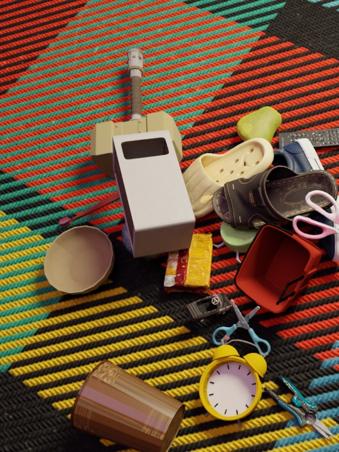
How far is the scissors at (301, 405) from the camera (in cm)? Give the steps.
Opposite edges: (265, 387), (332, 435)
True span across the line of sight ≈ 15.0 cm
Span in pixels = sqrt((332 - 265)^2 + (435 - 387)^2) = 82 px
Focal length ≈ 580 px
Depth = focal length * true span / span in pixels = 580 * 15.0 / 82 = 106.1 cm
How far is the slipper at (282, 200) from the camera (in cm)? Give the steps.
Opposite edges: (218, 215), (333, 177)
True span across the line of sight ≈ 23.4 cm
Span in pixels = sqrt((333 - 218)^2 + (215 - 177)^2) = 121 px
Depth = focal length * true span / span in pixels = 580 * 23.4 / 121 = 112.2 cm
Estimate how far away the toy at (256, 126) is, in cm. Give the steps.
Opposite edges: (236, 124), (281, 124)
True span across the line of sight ≈ 10.0 cm
Span in pixels = 281 - 236 = 45 px
Depth = focal length * true span / span in pixels = 580 * 10.0 / 45 = 128.9 cm
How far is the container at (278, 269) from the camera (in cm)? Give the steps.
Opposite edges: (297, 235), (256, 304)
True span across the line of sight ≈ 14.5 cm
Span in pixels = sqrt((297 - 256)^2 + (304 - 235)^2) = 80 px
Depth = focal length * true span / span in pixels = 580 * 14.5 / 80 = 105.1 cm
